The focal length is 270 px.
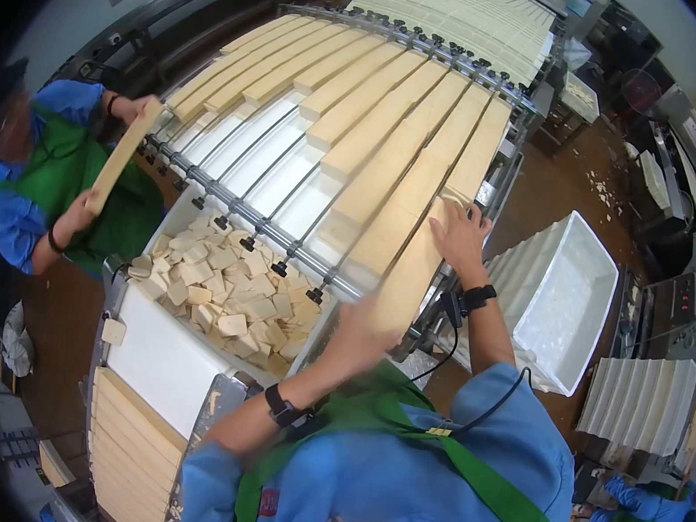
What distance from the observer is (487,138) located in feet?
2.10

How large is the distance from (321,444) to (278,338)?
54.8 centimetres

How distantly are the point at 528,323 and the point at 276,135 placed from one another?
109.0 centimetres

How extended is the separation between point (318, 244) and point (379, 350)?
31.2 centimetres

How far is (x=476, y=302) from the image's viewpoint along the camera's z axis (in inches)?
17.23

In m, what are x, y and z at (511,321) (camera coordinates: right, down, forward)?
(0.548, 0.203, 0.780)

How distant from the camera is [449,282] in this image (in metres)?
0.60

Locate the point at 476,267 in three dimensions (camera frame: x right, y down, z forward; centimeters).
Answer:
(23.7, 1.0, 46.4)

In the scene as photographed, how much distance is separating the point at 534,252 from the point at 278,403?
118.3cm

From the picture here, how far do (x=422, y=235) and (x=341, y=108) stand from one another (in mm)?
425

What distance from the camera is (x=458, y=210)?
53.0 centimetres

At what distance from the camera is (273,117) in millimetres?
693

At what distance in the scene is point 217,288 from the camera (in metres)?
0.78

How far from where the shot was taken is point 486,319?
1.303 ft

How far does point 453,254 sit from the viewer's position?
484mm

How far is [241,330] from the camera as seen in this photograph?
717 millimetres

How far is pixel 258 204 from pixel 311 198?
0.433 feet

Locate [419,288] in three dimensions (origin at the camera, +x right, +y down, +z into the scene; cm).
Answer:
(13.3, 5.0, 49.2)
